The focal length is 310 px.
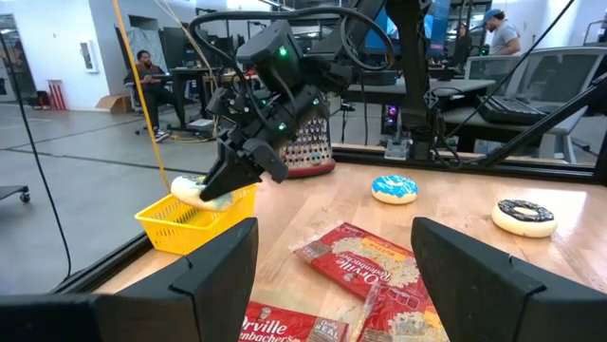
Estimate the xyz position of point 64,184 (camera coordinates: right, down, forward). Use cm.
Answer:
(-218.8, 9.6, 276.2)

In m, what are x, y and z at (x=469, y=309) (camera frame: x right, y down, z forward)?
(0.041, 0.033, 0.075)

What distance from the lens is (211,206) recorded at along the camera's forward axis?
396 mm

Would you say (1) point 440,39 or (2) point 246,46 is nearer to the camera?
(2) point 246,46

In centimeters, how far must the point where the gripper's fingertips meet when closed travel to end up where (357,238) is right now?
31.7

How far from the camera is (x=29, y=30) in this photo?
5029 mm

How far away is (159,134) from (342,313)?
4375 millimetres

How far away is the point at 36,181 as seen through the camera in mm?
2810

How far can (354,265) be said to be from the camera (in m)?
0.363

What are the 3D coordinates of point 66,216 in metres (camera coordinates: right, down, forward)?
(-1.742, 0.305, 2.215)

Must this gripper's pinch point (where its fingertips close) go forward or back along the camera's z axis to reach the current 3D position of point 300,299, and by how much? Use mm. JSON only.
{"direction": "forward", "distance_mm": 221}

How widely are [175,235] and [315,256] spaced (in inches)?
6.91

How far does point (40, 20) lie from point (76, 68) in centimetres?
82.7

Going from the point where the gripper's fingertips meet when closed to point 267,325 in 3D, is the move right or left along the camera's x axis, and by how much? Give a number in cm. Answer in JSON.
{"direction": "left", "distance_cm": 4.5}

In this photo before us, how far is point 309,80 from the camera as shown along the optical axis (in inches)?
16.35

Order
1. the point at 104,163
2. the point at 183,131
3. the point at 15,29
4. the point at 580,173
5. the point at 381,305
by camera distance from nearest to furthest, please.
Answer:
1. the point at 381,305
2. the point at 580,173
3. the point at 104,163
4. the point at 183,131
5. the point at 15,29

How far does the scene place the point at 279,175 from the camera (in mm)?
347

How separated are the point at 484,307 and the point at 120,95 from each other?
6.494 m

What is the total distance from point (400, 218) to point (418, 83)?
0.304m

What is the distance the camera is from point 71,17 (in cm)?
492.0

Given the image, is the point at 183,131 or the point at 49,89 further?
the point at 49,89

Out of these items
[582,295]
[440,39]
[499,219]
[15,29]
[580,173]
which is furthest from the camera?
[15,29]

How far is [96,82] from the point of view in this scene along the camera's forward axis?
5.298 meters

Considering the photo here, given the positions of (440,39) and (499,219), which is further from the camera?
(440,39)

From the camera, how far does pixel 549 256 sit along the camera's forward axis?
397 mm

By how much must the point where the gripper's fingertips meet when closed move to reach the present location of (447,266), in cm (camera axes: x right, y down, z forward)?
(2.9, 0.6, -2.5)

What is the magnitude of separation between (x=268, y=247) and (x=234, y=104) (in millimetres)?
196
